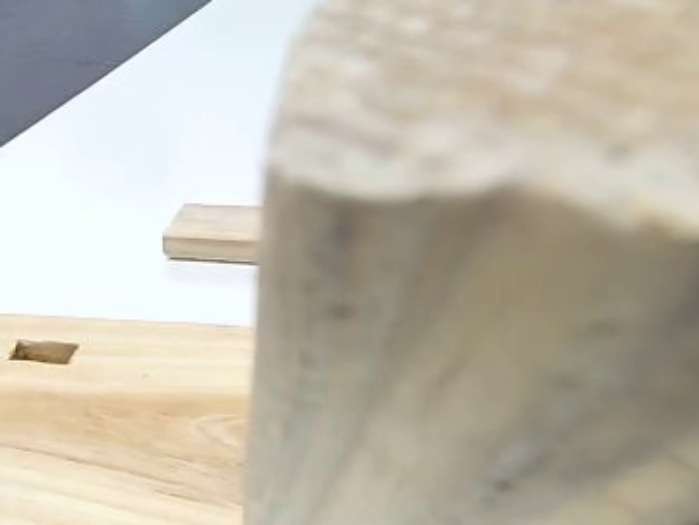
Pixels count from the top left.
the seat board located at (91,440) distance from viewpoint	250 mm.
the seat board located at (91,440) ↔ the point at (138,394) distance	29 mm.
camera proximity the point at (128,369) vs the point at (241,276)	The point at (128,369).
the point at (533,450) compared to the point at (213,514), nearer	The point at (533,450).
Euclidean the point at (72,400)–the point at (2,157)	359 mm.
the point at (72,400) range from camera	266 mm.
